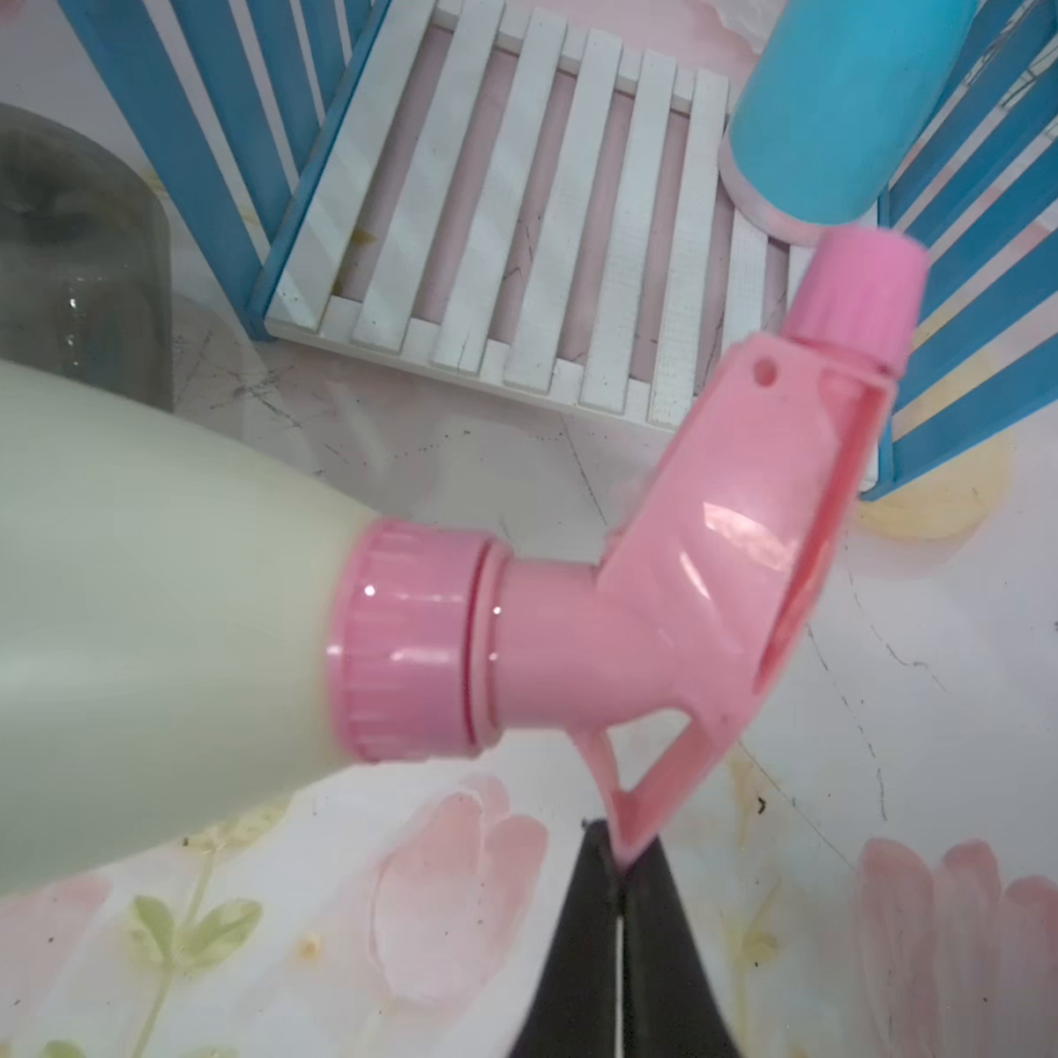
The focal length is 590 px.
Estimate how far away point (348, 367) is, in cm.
25.5
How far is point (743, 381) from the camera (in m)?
0.072
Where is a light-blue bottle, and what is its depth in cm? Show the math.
Position in the image: (853, 68)
Edge pixels: (759, 61), (915, 138)
Size in the image = √((915 − 759)² + (138 − 61)²) = 174 px
Actual size ≈ 7.5 cm
Distance from the camera = focal length × actual size ÷ size in the image = 590 × 7.5 ÷ 174 = 25.4 cm
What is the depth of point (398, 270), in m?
0.253
